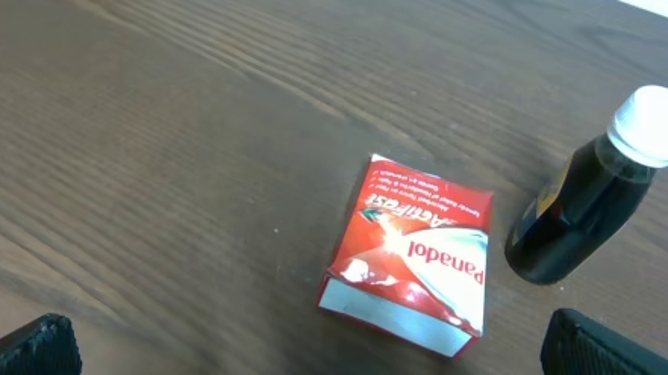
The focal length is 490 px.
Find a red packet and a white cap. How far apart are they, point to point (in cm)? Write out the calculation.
Red packet: at (408, 269), depth ≈ 22.1 cm
White cap: at (661, 123), depth ≈ 19.7 cm
Offset across the image ≈ 11.6 cm
Depth offset = 22.1 - 19.7 = 2.4 cm
Straight-line distance = √(offset across the image² + depth offset²) = √(11.6² + 2.4²) = 11.8 cm
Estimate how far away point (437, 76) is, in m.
0.380
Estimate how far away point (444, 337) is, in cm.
22.0
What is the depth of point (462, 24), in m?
0.437
